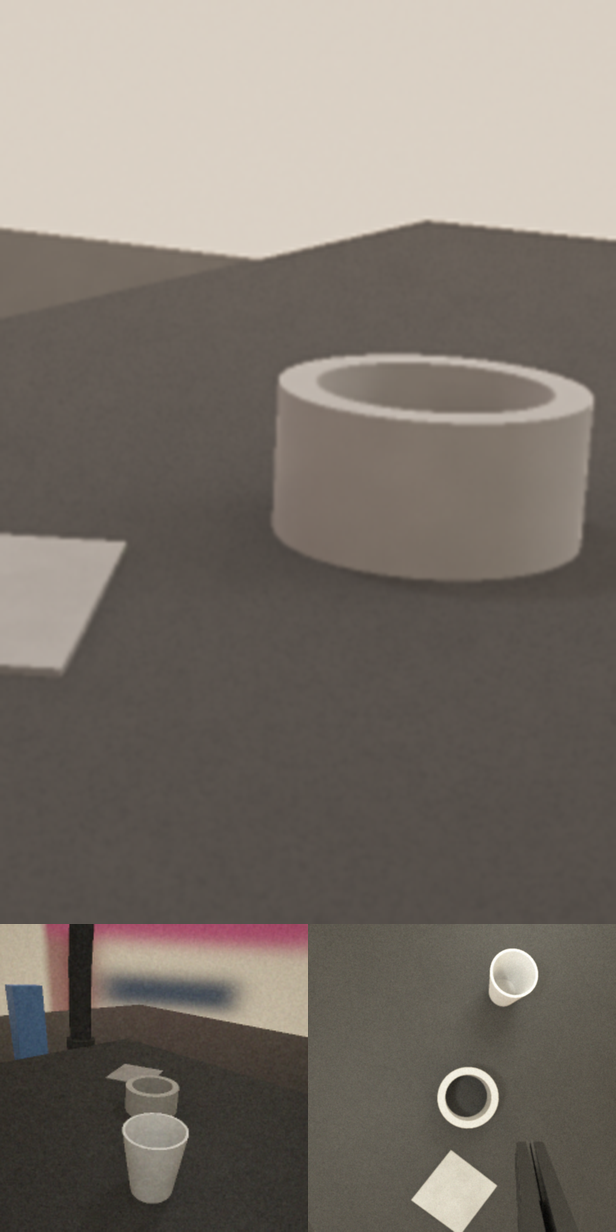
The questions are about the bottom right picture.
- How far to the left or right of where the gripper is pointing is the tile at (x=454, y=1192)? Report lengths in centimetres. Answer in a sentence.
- Centering the tool tip on the tile at (x=454, y=1192) calls for a sideways translation of 7.7 cm to the left.
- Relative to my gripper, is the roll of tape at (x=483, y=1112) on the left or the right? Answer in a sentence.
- With the gripper as reference, the roll of tape at (x=483, y=1112) sits to the left.
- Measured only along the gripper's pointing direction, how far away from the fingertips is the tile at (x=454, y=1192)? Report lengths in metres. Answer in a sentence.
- Projected onto the approach axis, the distance from the fingertips to the tile at (x=454, y=1192) comes to 0.186 m.
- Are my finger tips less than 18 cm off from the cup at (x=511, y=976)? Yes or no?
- No.
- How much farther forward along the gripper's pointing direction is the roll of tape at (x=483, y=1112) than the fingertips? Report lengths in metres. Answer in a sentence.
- Along where the gripper points, the separation between its tips and the roll of tape at (x=483, y=1112) is 0.244 m.
